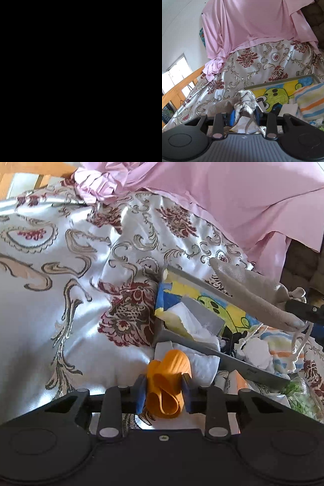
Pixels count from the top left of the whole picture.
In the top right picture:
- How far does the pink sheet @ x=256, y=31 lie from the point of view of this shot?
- ~792 mm
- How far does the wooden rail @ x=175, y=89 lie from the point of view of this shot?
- ~498 mm
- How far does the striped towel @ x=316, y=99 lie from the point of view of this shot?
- ~179 mm
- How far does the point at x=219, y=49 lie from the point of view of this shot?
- ~953 mm
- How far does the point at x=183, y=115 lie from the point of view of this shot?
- ~348 mm
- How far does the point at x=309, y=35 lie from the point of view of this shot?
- ~430 mm
